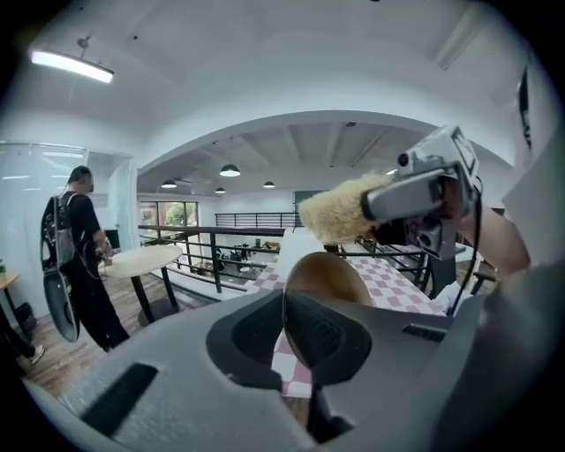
> Is the surface at (182,185) or the bowl seen at (327,281) the nearer one?
the bowl seen at (327,281)
> Where along the depth axis is the surface at (252,157), counting from the camera?
5.42 m
> Can you tell if the surface at (169,189) is closer to the camera than the surface at (189,212)? Return a boolean.
true
> How far away does the surface at (215,191) sit from the point where this was shot?
6.49 m
> Where along the depth axis is the surface at (252,201), counting from the camera?
7.47 m
> How far off is the surface at (399,207) from whoever took this picture?
0.08 m
